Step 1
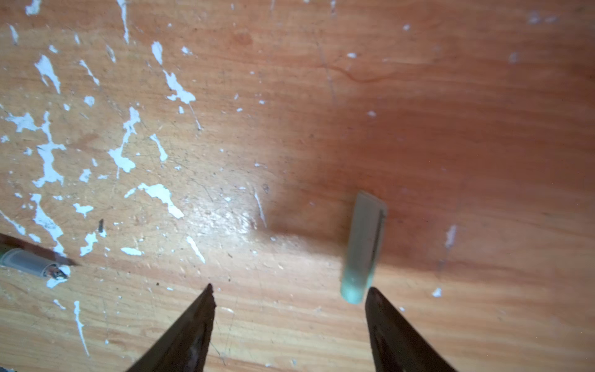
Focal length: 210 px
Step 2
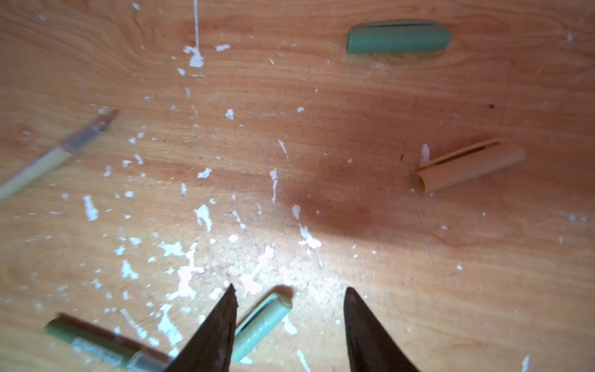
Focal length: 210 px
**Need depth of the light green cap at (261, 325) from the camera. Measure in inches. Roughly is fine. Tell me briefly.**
I'd say 6 in.

